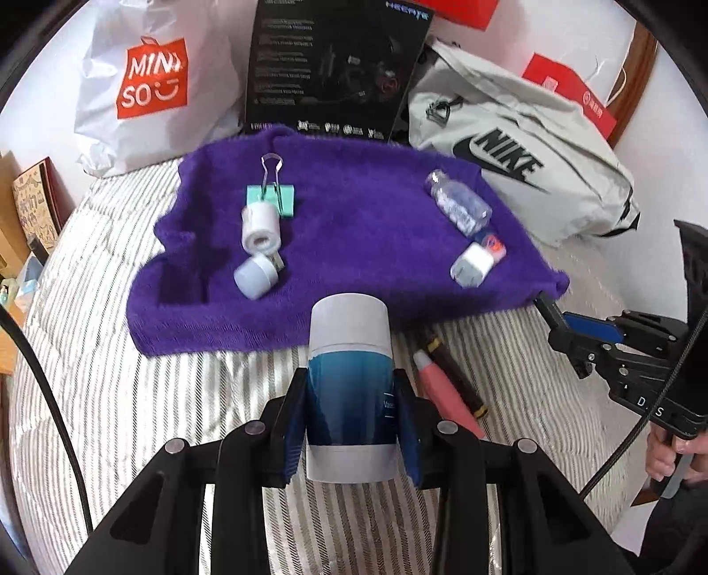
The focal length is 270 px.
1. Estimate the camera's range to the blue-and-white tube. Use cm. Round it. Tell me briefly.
The depth of the blue-and-white tube is 9 centimetres.
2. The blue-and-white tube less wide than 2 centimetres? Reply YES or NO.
NO.
